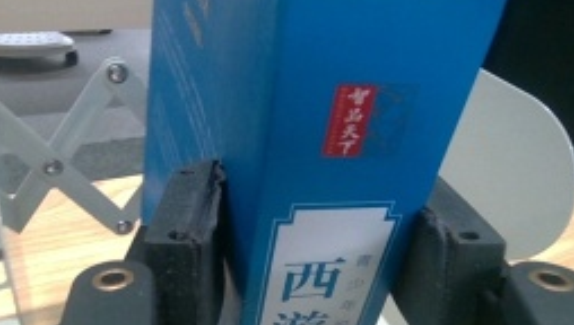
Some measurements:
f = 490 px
Prompt: Q: distance between the blue book @ (335, 71) and the surface at (30, 262) (mm)? Tell me briefly.
Response: Approximately 306 millimeters.

Prompt: 50 millimeters: is the blue book @ (335, 71) farther than that from the camera?
Response: yep

Prompt: How do the surface at (496, 113) and the surface at (561, 62) compare, which is closer to the camera? Tell me briefly.
Response: That's the surface at (496, 113).

Prompt: What's the camera depth reading for the surface at (30, 262) (mm)? Tell me briefly.
Response: 305 millimeters or so.

